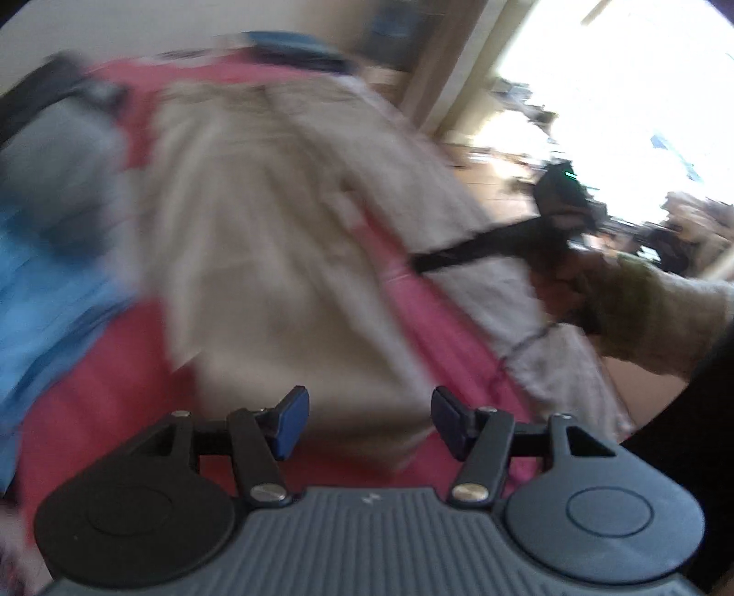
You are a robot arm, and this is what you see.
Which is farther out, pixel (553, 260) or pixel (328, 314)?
pixel (328, 314)
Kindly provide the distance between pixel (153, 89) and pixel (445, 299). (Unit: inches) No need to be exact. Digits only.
24
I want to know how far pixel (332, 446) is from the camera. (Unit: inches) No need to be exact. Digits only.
10
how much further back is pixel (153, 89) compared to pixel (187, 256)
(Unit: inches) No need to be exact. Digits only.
5
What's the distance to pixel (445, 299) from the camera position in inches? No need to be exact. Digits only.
16
